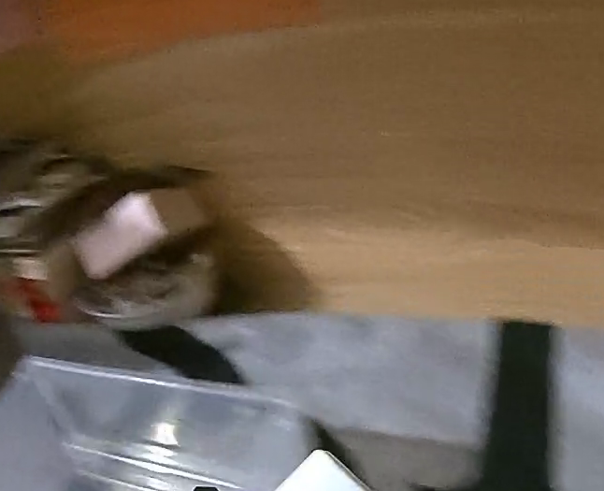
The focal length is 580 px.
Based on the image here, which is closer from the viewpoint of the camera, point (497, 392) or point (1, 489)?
point (1, 489)

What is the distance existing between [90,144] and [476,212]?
0.310m

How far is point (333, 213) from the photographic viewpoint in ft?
1.386

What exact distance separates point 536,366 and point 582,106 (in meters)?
0.166

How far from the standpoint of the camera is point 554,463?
0.256m

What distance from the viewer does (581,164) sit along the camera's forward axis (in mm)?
344

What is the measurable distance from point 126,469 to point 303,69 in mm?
275

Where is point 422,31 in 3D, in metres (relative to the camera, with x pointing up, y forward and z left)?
(0.137, 0.341, -0.072)

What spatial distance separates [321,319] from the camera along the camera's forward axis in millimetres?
394

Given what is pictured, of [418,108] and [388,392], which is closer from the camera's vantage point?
[388,392]

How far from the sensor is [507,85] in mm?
339

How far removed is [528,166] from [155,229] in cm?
25.1

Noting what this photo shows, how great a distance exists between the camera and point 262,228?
44.6cm

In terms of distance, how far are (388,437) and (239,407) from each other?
9.8 centimetres

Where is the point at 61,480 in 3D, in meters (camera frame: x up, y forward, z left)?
(-0.130, 0.296, 0.143)

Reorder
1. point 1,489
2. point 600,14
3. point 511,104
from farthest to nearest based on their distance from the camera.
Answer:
point 511,104, point 600,14, point 1,489

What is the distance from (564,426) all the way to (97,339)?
0.312 m

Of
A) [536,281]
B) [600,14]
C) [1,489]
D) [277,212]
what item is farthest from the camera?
[277,212]

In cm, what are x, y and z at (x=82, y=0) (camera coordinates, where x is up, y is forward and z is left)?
(19.6, 39.6, 16.7)

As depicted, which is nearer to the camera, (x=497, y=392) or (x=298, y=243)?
(x=497, y=392)

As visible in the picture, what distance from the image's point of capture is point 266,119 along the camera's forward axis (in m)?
0.404

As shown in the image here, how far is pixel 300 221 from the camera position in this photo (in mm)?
433

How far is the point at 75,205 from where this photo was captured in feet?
1.358
